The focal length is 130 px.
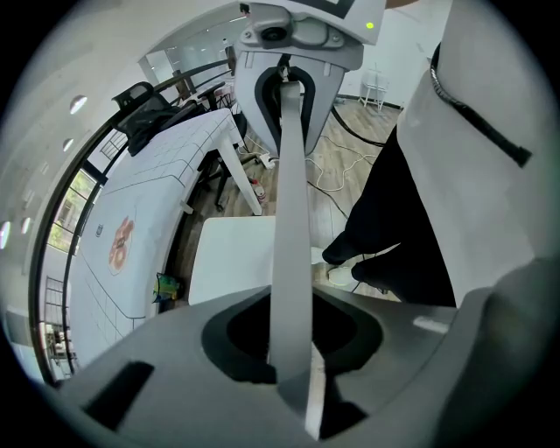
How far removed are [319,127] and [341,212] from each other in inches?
38.97

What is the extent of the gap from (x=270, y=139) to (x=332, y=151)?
1.482m

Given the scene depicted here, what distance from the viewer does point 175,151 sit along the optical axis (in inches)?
11.74

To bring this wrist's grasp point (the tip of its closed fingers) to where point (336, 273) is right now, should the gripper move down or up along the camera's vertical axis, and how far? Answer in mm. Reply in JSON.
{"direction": "down", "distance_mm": 277}

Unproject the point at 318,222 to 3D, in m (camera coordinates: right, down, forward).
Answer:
(0.263, -0.001, 1.001)

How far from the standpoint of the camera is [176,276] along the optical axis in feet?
2.996

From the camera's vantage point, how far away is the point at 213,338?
4.2cm

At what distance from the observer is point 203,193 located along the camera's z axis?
1.248 m

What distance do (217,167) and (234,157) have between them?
3.252ft

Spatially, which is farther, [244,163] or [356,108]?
[356,108]

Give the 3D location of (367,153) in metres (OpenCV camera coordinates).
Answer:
(0.963, -0.796, 1.270)

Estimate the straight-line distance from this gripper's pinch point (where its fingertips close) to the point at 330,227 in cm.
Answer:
93.2

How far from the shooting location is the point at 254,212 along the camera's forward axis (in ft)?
3.311

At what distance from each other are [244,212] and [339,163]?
1050 millimetres

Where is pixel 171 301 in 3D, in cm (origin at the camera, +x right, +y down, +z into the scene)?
(-95.2, 66.6, 81.7)

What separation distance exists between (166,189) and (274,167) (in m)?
1.170

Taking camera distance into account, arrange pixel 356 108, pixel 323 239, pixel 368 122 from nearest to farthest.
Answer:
pixel 323 239 → pixel 368 122 → pixel 356 108

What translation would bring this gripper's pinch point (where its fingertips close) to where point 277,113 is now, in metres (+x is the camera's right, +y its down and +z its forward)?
(-0.015, -0.182, 0.020)

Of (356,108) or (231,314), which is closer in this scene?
(231,314)

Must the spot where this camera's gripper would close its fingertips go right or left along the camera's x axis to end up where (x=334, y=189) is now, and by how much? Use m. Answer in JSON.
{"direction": "right", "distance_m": 0.439}

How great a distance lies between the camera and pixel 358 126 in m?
1.540

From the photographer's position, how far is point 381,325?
45 mm

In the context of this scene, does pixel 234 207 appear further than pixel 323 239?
Yes

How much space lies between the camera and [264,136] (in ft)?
0.433

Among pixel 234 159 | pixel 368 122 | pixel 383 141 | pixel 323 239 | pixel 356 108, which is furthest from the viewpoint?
pixel 356 108

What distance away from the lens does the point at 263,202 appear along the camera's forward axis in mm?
1118
